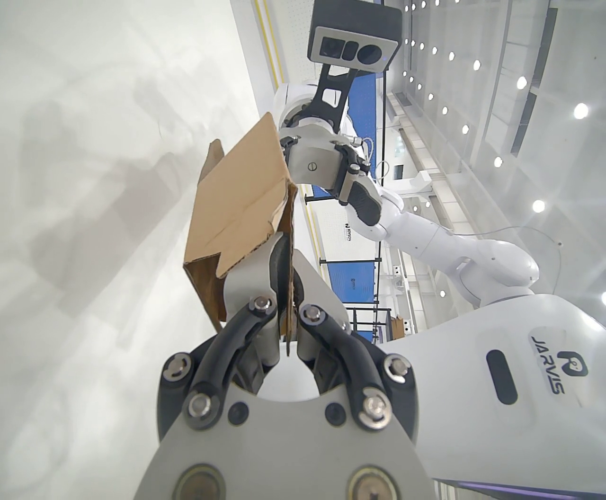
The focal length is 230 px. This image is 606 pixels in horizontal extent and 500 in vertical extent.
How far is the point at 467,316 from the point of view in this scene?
0.373 metres

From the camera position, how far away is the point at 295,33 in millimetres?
2201

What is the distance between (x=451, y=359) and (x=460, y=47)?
6.778m

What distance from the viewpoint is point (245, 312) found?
0.086m

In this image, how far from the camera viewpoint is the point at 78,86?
0.169 m

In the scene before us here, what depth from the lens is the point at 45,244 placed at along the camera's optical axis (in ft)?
0.493

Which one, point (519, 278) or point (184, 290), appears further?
point (519, 278)

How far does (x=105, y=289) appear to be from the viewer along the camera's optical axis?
194 mm

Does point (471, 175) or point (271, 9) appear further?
point (471, 175)

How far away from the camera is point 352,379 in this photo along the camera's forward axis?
65 millimetres

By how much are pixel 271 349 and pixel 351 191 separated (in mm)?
159

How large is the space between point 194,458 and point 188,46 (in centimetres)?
43.4

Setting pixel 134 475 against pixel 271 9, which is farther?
pixel 271 9

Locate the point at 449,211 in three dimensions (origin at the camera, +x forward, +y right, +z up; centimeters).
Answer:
(503.4, 362.1, 95.8)

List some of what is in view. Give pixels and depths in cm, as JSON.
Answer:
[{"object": "thin cardboard wall", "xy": [288, 284], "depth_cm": 11.4}]

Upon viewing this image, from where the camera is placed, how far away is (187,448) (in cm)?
5.0

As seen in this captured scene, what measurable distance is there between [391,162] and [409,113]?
1553 mm

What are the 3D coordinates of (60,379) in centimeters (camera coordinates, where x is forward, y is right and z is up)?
(15.4, -17.1, -9.3)
